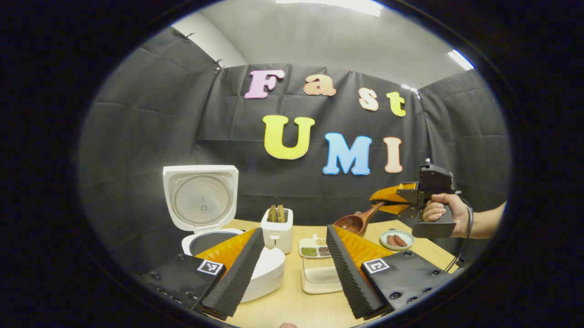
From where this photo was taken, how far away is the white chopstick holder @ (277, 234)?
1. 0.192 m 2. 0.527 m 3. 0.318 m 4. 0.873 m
2. 0.527 m
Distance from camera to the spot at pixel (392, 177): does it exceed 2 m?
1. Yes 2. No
2. No
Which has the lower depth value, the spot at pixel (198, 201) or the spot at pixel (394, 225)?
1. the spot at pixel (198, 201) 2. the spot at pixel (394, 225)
1. the spot at pixel (198, 201)
